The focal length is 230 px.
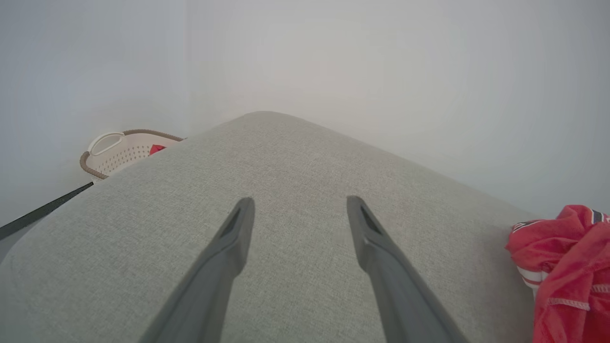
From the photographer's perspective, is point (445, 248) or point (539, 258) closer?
point (539, 258)

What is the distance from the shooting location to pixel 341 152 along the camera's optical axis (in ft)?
1.383

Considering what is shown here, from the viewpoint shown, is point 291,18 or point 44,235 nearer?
point 44,235

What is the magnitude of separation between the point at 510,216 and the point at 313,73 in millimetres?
549

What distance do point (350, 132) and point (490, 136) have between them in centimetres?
34.9

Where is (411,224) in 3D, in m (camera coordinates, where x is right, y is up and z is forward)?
(0.136, -0.053, 0.297)

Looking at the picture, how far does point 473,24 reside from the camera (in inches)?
18.94

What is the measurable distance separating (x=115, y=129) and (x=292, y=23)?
0.583 metres

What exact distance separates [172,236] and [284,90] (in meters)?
0.580

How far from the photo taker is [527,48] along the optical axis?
46.8cm

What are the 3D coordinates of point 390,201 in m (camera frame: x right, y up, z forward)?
(0.119, -0.026, 0.326)

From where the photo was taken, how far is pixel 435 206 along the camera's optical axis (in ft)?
1.115

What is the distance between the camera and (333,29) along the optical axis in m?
0.579

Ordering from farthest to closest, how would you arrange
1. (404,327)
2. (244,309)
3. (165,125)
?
(165,125) → (244,309) → (404,327)

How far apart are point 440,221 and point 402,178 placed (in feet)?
0.325

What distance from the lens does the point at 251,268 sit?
0.712 feet

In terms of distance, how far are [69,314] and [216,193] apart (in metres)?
0.160

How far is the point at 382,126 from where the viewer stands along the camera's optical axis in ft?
2.125

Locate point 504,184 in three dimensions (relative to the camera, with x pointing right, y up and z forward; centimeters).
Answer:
(53.8, -0.5, 61.3)

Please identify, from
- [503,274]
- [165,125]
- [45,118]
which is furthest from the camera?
[165,125]

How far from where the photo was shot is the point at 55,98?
19.56 inches

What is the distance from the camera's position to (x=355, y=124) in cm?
67.2

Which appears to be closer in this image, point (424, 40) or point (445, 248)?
point (445, 248)
